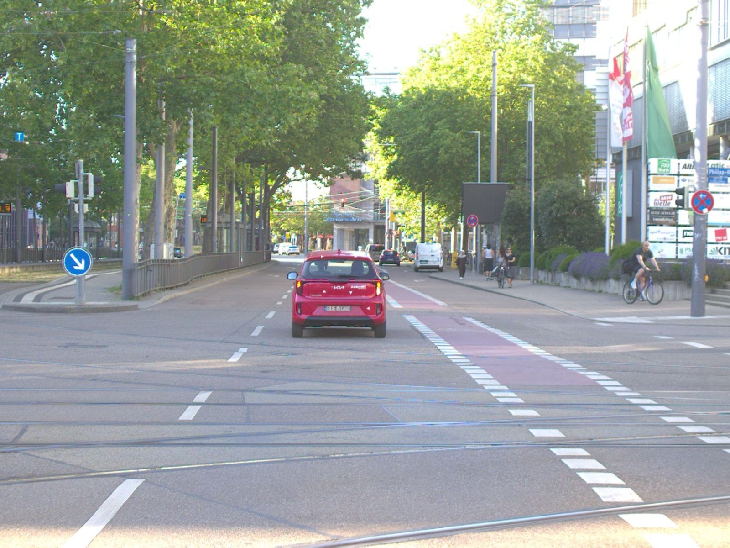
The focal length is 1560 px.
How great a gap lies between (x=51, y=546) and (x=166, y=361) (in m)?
12.9

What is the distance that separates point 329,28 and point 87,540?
61856 mm

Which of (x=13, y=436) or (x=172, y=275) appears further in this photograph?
(x=172, y=275)

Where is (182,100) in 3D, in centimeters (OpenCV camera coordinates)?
(-505, -476, 4313)

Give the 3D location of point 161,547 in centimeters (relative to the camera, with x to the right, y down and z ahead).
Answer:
(-106, 141, 812)

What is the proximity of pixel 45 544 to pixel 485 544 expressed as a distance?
2.36 metres

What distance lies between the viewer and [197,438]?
41.5 feet

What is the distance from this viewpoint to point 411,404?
15.6 metres

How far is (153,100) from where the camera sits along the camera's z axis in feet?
144

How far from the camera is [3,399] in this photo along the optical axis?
50.8ft

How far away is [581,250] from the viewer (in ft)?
214

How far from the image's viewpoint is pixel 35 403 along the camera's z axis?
49.7 ft

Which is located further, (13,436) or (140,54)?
(140,54)

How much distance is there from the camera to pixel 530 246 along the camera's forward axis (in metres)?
77.4

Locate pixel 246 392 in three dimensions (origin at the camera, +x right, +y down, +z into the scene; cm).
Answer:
(-127, 126, 1675)

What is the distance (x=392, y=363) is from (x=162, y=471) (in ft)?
33.7

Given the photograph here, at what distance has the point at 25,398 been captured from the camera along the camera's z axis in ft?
51.0

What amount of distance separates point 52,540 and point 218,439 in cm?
450

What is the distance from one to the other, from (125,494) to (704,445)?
205 inches

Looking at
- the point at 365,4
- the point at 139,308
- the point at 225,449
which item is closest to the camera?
the point at 225,449

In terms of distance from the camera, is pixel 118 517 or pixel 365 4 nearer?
pixel 118 517

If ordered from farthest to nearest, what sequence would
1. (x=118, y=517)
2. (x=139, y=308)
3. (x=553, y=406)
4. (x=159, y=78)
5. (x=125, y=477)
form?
1. (x=159, y=78)
2. (x=139, y=308)
3. (x=553, y=406)
4. (x=125, y=477)
5. (x=118, y=517)

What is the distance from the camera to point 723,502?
32.4 ft
